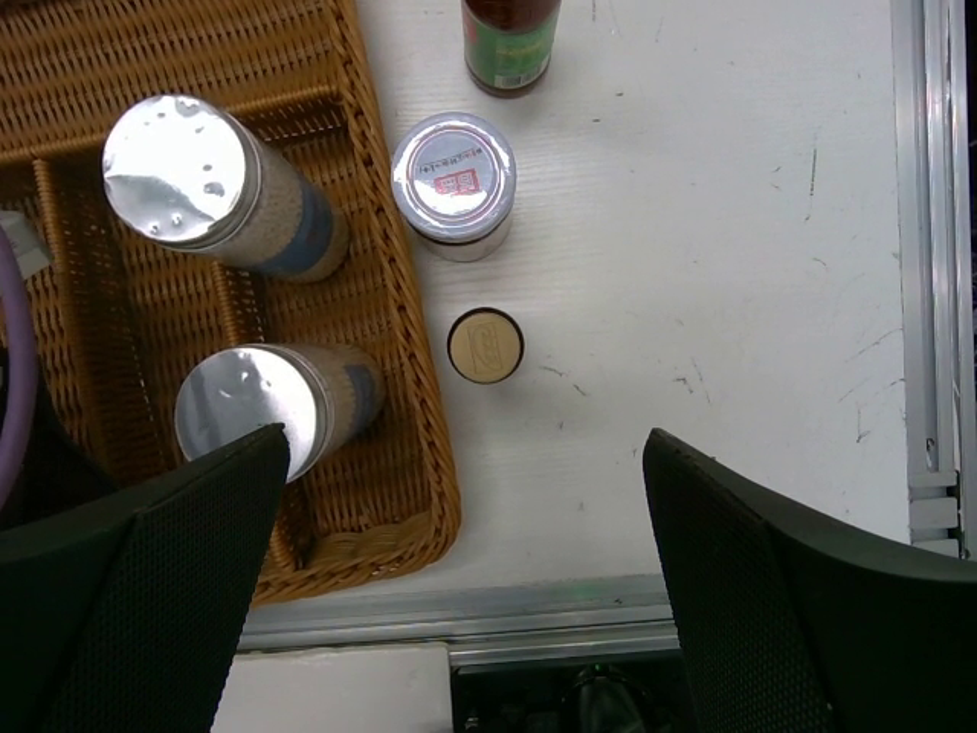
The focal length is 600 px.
Wider than 3 centimetres? I mean the white-lidded jar @ <188, 176>. Answer yes or no.
Answer:
yes
Kindly provide the distance between the white-lidded jar @ <188, 176> and the silver-topped cylinder @ <324, 390>. (in centimeters) No need to be exact.
Answer:
10 centimetres
Estimate how far the wicker tray @ <130, 312> lies from the small brown bottle @ <510, 34> in the physical scene. (in centimeters) No need to be exact.
Answer:
29 centimetres
So which is further, the white-lidded jar @ <188, 176> or the small brown bottle?
Answer:
the small brown bottle
